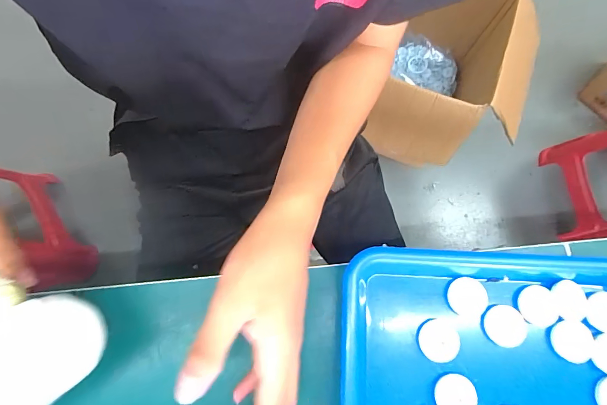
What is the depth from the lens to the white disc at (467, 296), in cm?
28.2
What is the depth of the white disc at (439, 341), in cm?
27.4
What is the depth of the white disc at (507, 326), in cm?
27.5
